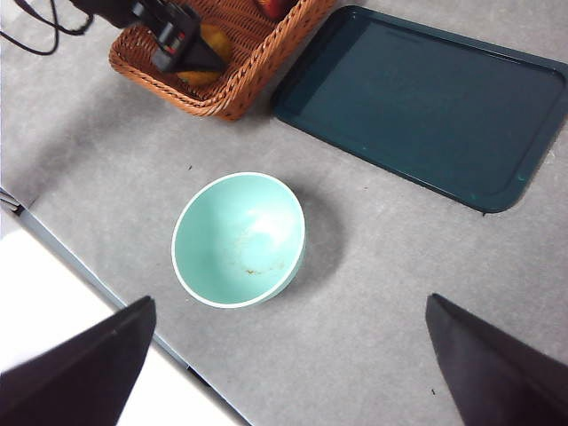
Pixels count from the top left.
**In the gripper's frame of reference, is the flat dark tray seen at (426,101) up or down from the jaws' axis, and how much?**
Up by 0.030 m

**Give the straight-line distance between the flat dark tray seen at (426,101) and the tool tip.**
Approximately 0.332 m

